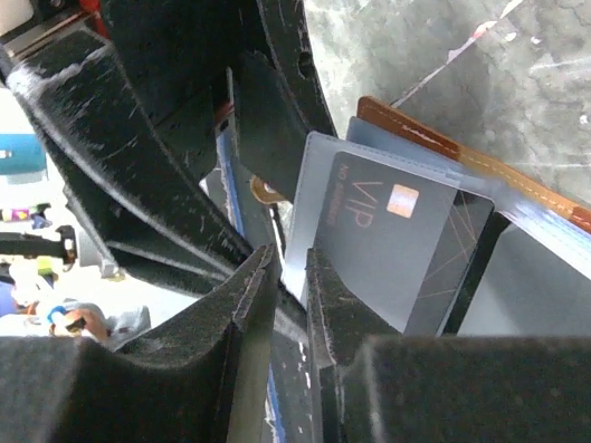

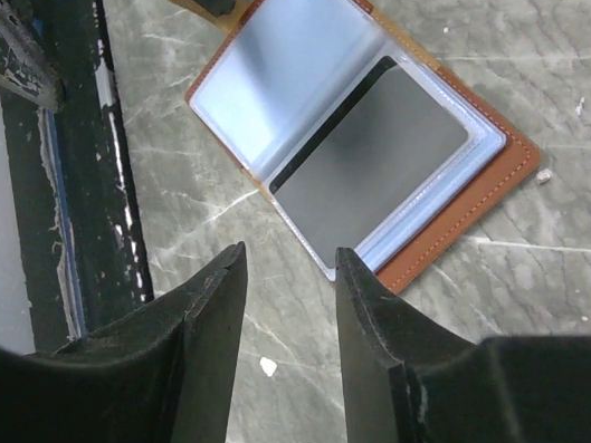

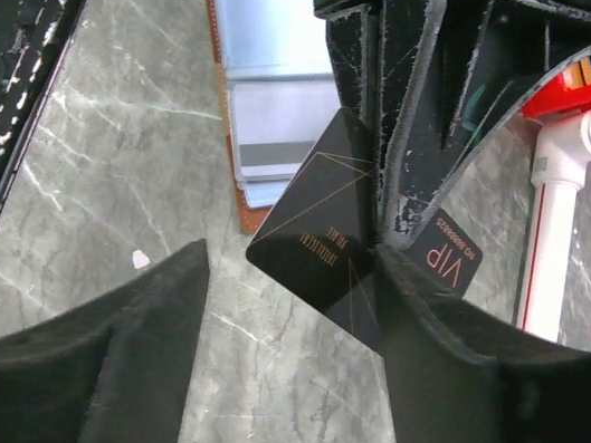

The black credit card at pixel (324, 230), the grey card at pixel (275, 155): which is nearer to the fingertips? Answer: the black credit card
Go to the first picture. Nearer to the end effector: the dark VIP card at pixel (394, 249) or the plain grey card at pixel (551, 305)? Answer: the dark VIP card
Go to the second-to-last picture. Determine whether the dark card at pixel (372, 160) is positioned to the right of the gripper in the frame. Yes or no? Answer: yes
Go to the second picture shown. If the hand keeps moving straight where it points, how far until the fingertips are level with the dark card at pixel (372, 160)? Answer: 6.9 centimeters
